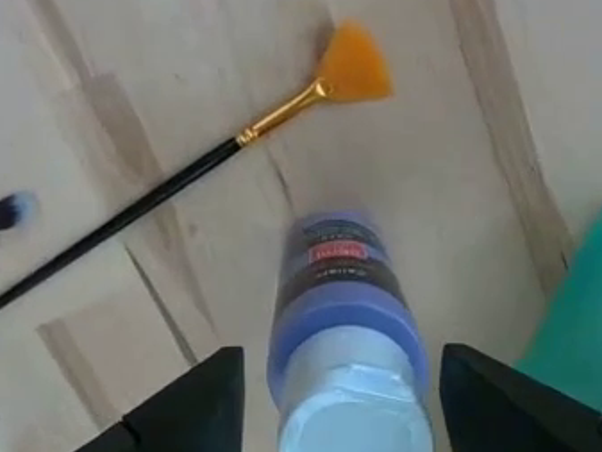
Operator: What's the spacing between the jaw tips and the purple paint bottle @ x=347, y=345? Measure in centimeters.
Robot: 0.8
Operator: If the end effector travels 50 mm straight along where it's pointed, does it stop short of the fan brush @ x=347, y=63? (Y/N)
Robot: Y
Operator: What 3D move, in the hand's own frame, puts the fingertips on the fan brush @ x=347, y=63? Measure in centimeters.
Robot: 0.2 to the right, 5.5 up and 8.2 forward
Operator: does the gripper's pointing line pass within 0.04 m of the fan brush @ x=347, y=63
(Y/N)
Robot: N
